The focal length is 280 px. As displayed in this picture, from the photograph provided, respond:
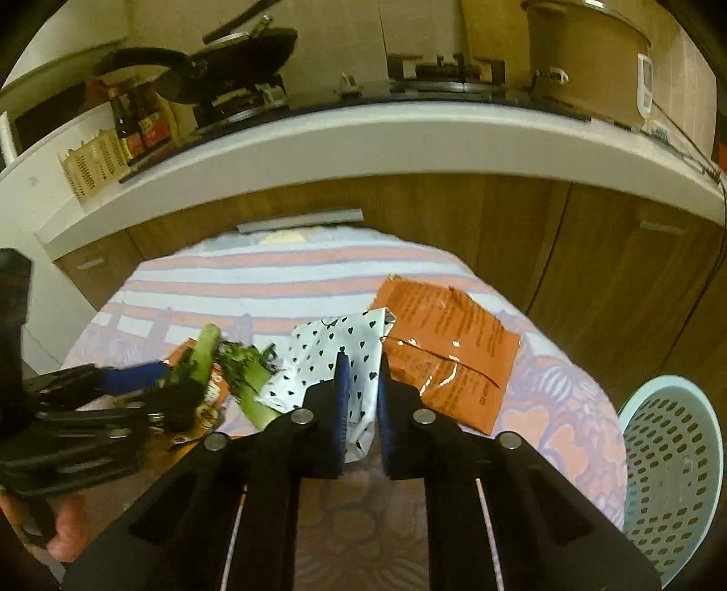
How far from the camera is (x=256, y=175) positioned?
23.6 cm

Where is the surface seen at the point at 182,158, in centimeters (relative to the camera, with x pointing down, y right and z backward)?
(-16.3, -21.5, -25.3)

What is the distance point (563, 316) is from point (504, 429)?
34.6cm

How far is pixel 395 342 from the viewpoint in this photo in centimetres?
15.6

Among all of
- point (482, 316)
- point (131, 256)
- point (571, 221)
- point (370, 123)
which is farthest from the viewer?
point (131, 256)

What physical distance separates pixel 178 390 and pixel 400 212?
9.77 inches

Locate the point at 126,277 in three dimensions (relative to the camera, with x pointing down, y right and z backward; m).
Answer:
(-0.034, -0.444, -0.385)

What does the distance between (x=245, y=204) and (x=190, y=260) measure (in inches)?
3.49

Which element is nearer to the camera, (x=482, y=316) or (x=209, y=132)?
(x=482, y=316)

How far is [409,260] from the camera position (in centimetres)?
22.2

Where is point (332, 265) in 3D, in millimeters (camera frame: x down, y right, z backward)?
(-25, -25, -232)

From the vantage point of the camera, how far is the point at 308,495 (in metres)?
0.122

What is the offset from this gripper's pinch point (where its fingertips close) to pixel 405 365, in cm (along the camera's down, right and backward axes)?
(0.1, 2.2, -1.8)

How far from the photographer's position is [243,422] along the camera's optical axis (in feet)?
0.512

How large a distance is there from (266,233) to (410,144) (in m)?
0.173

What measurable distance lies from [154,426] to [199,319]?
124 millimetres

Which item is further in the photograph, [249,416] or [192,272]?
[192,272]

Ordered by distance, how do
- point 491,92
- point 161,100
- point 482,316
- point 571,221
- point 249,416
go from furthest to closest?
point 161,100 > point 491,92 > point 571,221 > point 482,316 > point 249,416

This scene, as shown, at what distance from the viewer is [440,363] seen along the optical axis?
0.145m

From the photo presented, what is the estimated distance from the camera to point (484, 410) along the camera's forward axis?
13.4 cm

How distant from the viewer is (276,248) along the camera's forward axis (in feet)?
0.843

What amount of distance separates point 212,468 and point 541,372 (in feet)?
0.598

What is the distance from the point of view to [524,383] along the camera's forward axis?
0.148 m

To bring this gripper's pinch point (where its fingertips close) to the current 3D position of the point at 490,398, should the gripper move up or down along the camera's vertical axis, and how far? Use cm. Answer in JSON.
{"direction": "down", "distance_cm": 2.1}

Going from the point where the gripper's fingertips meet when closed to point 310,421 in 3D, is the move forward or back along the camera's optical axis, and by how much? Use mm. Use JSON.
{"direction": "back", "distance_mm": 54}

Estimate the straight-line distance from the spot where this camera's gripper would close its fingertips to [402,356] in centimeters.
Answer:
2.9

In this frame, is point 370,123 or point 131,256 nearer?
point 370,123
